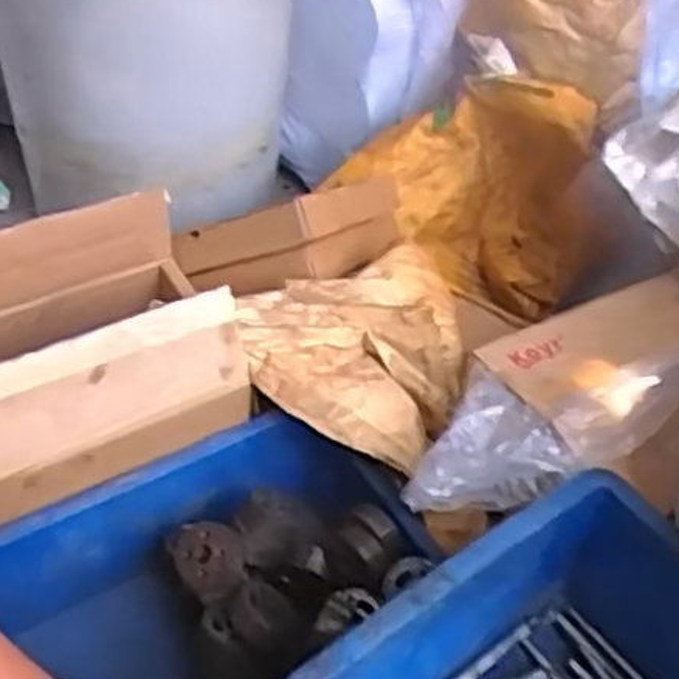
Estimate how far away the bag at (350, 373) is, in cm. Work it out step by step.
Edges: (405, 244), (405, 475)
Physical size ≈ 21.1 cm
Size in pixels = 475 − 244 = 231 px
Focal length ≈ 940 px
Distance from the camera = focal length × physical size ÷ size in pixels = 940 × 21.1 ÷ 231 = 85.9 cm
